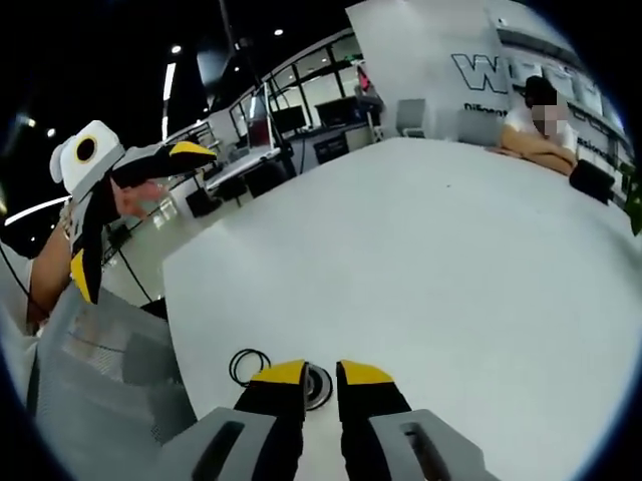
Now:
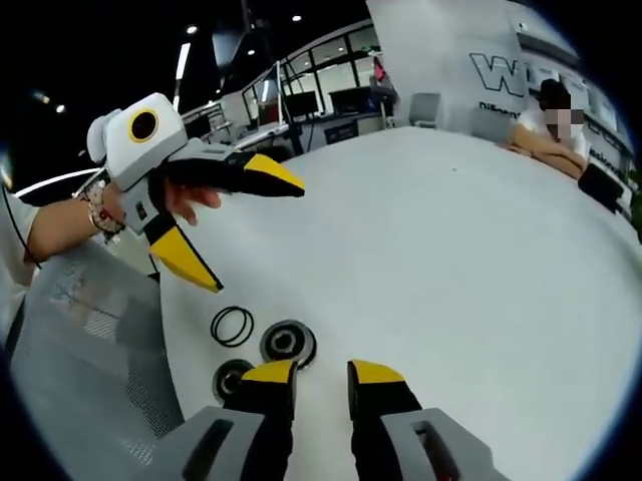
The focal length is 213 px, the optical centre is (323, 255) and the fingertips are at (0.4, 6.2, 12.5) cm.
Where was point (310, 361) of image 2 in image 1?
[327, 399]
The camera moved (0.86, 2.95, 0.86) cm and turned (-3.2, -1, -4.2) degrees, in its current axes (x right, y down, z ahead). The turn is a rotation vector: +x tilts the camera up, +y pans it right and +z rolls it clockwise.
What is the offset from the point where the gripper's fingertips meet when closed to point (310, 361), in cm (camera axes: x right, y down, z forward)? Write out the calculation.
Same point in image 1: (327, 399)
Lens distortion: too large to triangulate
Estimated depth ≈ 14.1 cm
Right of the camera ≈ -0.9 cm
Down from the camera ≈ 7.7 cm
From the fingertips = (right, down, depth) − fingertips = (-0.9, 7.7, 14.1) − (0.4, 6.2, 12.5) = (-1.3, 1.5, 1.6) cm
Between the fingers? no
